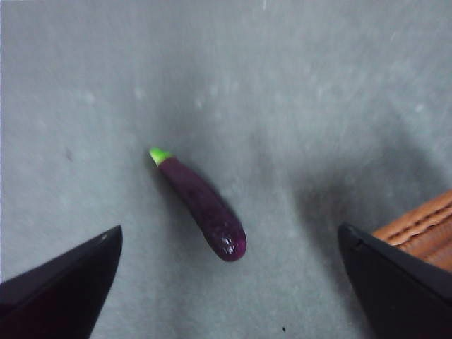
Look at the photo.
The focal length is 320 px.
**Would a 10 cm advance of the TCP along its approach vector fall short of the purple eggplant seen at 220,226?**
Yes

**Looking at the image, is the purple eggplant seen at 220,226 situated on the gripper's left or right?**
Left

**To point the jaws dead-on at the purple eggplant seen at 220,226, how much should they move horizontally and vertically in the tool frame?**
Left 1.2 cm, down 11.3 cm

